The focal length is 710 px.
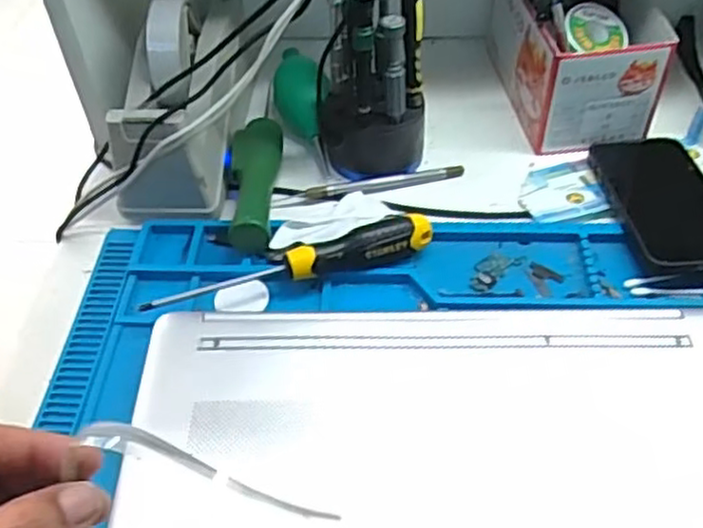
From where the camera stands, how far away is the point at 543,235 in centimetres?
52.8

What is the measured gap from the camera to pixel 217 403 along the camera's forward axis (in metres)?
0.42

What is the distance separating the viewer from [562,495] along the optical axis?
1.172ft

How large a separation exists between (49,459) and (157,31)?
0.35 metres

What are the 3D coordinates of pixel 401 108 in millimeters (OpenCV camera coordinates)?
(38, -117, 537)

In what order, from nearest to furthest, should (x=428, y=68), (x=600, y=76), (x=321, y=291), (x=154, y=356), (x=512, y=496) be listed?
(x=512, y=496) → (x=154, y=356) → (x=321, y=291) → (x=600, y=76) → (x=428, y=68)

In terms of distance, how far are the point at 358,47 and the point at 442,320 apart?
20.1cm

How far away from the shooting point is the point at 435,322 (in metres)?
0.46

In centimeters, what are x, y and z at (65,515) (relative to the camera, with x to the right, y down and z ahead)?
(-11.7, 10.3, 29.2)

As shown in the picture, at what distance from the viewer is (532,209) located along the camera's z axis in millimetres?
549

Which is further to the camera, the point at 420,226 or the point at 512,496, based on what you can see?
the point at 420,226

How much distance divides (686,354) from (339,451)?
21.3 cm

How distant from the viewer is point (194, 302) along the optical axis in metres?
0.49

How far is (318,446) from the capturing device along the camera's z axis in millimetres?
406

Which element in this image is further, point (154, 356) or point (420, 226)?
point (420, 226)

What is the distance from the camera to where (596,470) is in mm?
361

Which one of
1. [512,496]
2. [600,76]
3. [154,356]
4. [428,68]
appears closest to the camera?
[512,496]

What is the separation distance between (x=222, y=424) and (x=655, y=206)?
0.40 meters

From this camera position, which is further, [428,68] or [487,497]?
[428,68]

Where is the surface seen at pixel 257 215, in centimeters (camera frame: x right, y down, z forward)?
(-6.7, -3.5, 51.3)

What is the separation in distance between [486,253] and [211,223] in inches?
8.17

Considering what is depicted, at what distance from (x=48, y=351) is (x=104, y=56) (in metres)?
0.25

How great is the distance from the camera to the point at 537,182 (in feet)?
1.89
